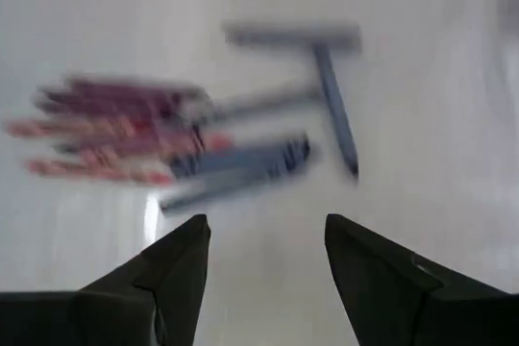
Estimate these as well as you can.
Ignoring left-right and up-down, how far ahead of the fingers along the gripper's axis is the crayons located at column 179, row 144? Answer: 0.090 m
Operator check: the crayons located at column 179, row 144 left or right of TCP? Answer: Left
